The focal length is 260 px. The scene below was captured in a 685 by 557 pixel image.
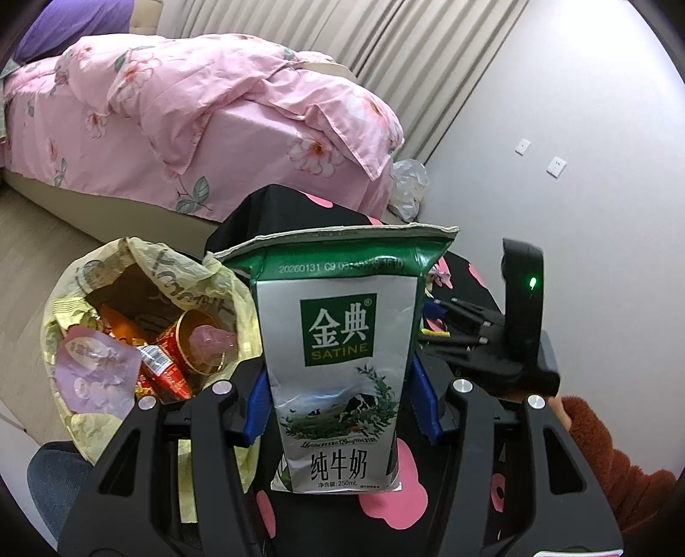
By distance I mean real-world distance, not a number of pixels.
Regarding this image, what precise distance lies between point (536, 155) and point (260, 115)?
48.83 inches

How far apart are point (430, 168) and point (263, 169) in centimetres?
195.0

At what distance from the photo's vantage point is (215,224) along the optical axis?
1.874ft

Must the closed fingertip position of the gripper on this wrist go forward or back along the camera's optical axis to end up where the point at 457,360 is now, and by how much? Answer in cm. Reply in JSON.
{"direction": "forward", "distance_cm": 3.0}

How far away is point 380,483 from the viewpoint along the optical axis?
0.345 feet

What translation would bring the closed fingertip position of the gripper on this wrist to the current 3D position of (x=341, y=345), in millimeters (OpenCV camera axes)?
(1, -11, -46)

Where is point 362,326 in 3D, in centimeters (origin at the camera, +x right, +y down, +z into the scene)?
(0.8, 1.7, 8.4)

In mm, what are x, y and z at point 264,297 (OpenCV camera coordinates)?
(-24, 8, 82)

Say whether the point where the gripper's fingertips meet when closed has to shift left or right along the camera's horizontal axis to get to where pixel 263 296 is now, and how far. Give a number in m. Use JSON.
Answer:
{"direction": "left", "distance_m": 0.024}

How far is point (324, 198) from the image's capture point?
0.525 meters

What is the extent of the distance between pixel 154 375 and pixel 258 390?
0.188 meters

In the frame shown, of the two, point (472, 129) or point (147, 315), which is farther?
point (472, 129)

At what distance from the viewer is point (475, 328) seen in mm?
217

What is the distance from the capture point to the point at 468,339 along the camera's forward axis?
0.183 metres

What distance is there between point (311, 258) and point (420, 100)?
7.715ft

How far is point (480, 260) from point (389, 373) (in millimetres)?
1296

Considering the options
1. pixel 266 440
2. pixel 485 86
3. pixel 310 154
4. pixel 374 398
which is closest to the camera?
pixel 374 398

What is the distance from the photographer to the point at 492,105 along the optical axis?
4.436ft

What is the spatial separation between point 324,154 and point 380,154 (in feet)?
0.351

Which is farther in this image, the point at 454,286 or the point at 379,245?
the point at 454,286

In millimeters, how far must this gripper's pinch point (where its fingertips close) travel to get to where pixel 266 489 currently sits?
142

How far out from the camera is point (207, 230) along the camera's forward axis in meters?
0.579

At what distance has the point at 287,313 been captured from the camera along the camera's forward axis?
0.271ft

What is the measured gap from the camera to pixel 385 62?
5.232 feet

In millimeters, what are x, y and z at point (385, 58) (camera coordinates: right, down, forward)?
(371, -1731, 1570)

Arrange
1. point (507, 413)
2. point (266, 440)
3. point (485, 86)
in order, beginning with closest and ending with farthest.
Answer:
1. point (507, 413)
2. point (266, 440)
3. point (485, 86)
